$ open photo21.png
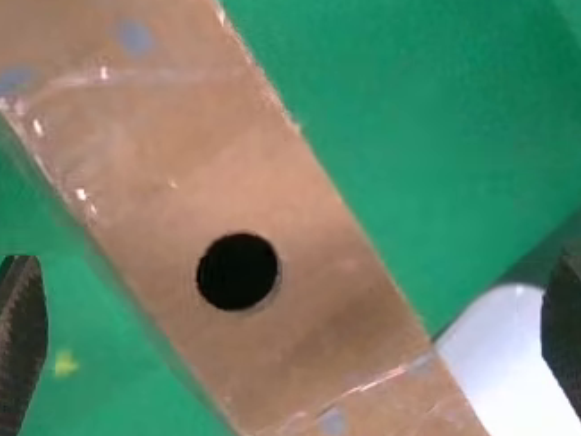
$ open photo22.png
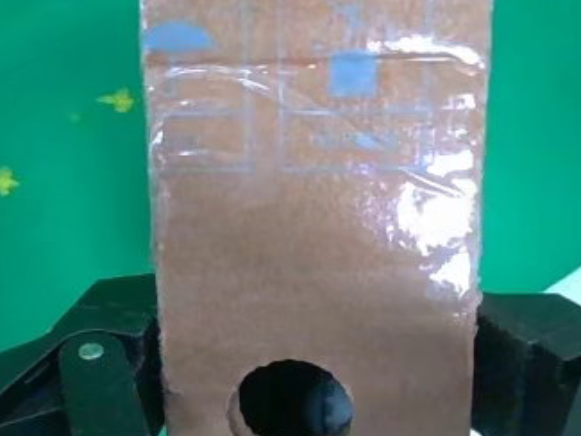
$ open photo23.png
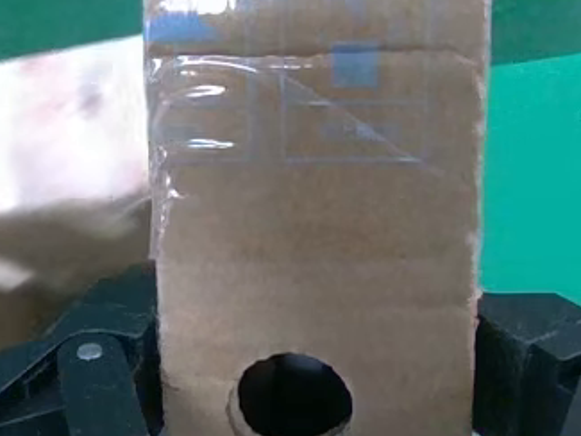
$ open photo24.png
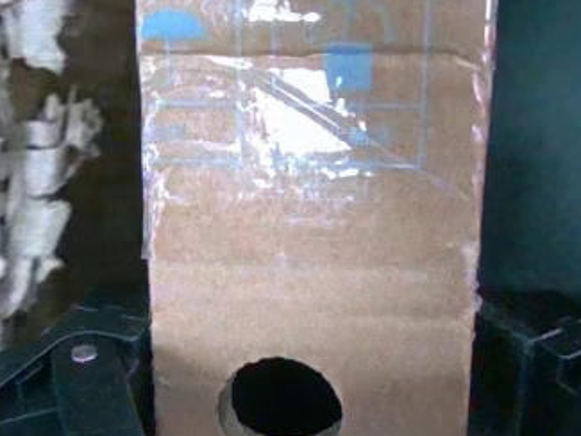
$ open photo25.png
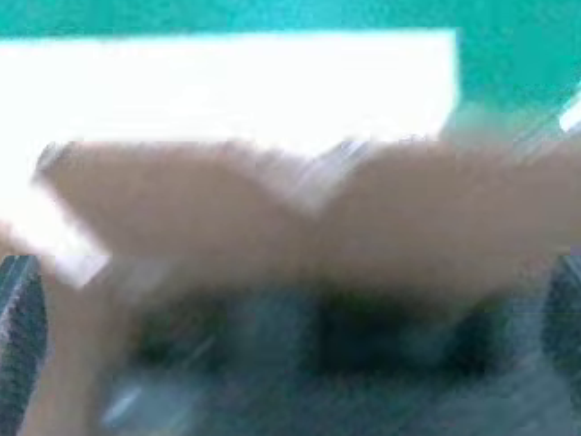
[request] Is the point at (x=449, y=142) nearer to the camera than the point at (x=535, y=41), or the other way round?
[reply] point at (x=449, y=142)
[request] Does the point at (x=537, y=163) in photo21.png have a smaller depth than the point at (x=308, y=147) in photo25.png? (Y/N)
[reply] N.
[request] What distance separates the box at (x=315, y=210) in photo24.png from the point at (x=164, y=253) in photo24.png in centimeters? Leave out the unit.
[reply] 2.6
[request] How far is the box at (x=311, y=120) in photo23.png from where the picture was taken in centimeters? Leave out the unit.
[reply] 12.2
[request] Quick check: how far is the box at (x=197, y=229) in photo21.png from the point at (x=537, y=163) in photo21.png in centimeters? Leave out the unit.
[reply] 36.6
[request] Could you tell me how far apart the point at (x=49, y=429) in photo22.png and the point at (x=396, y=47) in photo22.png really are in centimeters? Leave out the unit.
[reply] 7.9
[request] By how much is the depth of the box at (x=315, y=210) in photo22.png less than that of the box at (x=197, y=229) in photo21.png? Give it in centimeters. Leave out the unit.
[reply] 3.5
